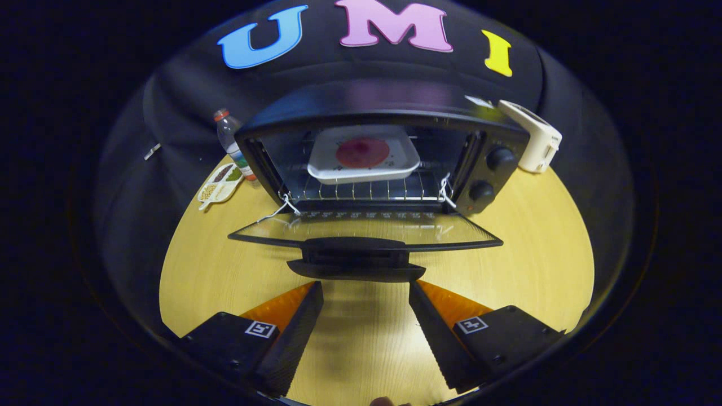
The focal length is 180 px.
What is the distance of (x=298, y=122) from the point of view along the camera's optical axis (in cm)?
14.0

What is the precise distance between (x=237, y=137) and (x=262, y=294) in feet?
0.78

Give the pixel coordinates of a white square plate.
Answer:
(364, 155)

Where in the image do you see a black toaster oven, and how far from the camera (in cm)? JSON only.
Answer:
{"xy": [383, 113], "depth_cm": 13.2}

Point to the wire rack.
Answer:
(366, 192)

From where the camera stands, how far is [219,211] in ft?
1.07

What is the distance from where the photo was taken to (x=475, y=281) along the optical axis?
19.9cm

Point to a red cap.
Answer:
(221, 115)

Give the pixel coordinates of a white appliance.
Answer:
(536, 135)

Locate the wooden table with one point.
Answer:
(530,259)

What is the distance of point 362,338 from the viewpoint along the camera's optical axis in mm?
159

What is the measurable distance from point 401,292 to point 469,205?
0.17 m

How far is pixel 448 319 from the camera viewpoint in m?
0.08

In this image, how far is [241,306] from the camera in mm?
181

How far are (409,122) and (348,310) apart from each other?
244 millimetres

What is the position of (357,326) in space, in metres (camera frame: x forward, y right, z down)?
(0.173, -0.010, 0.165)

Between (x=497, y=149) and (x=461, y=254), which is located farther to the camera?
(x=461, y=254)

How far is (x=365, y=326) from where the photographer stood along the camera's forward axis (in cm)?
17.2

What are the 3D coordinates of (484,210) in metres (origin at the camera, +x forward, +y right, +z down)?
(0.289, 0.223, 0.007)

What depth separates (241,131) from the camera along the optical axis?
14.3cm

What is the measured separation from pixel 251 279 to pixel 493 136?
381 millimetres

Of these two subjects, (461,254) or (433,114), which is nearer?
(433,114)

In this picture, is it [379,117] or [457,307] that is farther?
[379,117]
